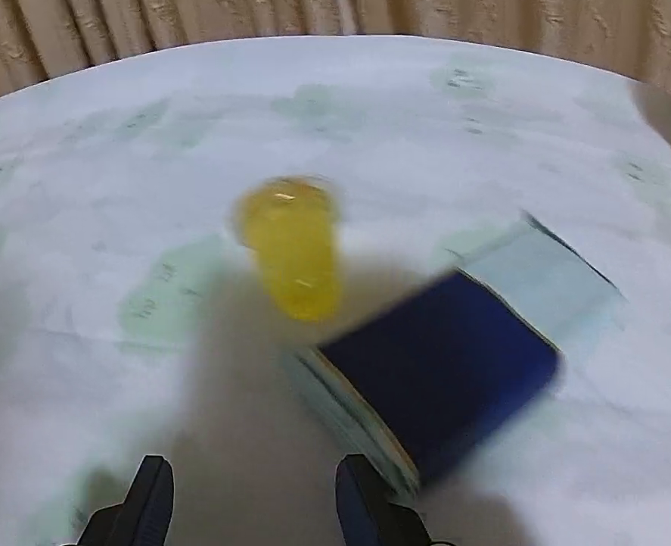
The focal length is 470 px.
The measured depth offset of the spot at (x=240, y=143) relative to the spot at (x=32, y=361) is 11.4 cm.
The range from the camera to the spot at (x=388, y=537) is 7.8 cm.
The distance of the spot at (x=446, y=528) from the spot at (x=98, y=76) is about 44.6 cm.
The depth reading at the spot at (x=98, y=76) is 37.3 cm.
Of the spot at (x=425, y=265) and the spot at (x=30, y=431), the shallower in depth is the spot at (x=30, y=431).
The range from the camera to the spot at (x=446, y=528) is 10.9 cm.
